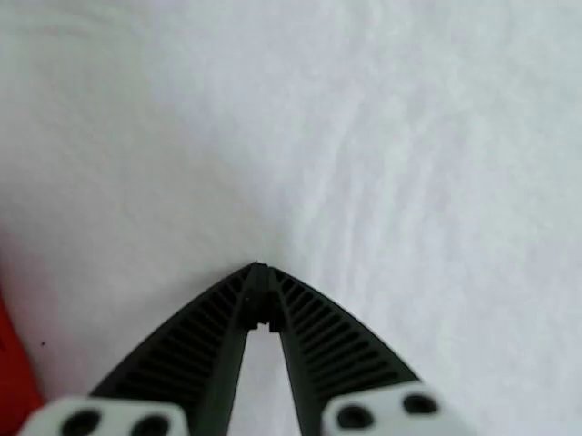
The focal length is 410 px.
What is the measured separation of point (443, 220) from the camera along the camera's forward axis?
0.159 m

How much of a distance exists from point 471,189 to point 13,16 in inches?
6.71

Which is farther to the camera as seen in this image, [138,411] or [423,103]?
[423,103]

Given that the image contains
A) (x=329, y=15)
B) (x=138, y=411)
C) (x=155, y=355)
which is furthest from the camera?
(x=329, y=15)

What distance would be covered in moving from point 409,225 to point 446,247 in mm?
18

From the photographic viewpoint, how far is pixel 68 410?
2.75 inches

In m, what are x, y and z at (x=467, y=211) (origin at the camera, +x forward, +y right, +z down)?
(0.159, 0.068, -0.003)

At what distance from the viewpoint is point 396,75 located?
15.1cm

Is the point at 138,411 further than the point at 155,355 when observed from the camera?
No

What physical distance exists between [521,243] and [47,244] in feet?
0.582

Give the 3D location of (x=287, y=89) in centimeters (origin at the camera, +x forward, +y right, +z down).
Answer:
(14.1, -0.1, -4.4)

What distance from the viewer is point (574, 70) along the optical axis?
0.154 metres

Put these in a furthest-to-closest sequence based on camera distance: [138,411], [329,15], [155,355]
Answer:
[329,15]
[155,355]
[138,411]

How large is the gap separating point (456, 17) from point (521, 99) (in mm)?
39

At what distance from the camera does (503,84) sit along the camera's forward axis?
15.3 cm

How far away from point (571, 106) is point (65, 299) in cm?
20.2

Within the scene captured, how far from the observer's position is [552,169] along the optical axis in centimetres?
15.8

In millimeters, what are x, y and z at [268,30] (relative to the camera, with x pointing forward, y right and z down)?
(138, -7, -63)

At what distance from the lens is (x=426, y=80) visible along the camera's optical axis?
5.97 inches

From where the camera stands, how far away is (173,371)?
8.6 cm

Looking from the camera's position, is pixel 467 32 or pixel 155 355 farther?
pixel 467 32

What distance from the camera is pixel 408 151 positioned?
0.509 ft

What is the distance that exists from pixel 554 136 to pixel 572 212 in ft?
0.100
